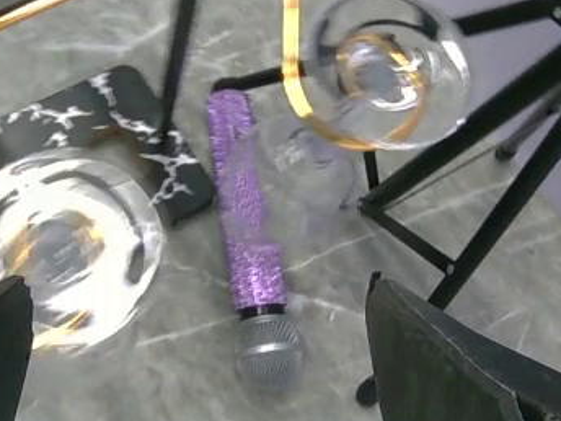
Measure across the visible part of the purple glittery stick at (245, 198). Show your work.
True span ≈ 3.5 cm
Edge pixels: (219, 202), (262, 196)
Span in the image = sqrt((262 - 219)^2 + (202 - 196)^2) = 43 px
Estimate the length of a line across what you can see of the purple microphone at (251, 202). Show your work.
True span ≈ 24.2 cm
Edge pixels: (239, 92), (274, 391)
Span in the image = sqrt((274 - 239)^2 + (391 - 92)^2) = 301 px
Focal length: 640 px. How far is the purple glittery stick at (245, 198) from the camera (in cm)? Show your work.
Depth = focal length * true span / span in the image = 640 * 3.5 / 43 = 52.1 cm
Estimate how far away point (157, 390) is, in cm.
47.9
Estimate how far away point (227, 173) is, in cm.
52.0
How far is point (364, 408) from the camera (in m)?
0.512
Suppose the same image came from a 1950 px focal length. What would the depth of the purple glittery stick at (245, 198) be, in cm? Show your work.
Depth = focal length * true span / span in the image = 1950 * 3.5 / 43 = 158.7 cm
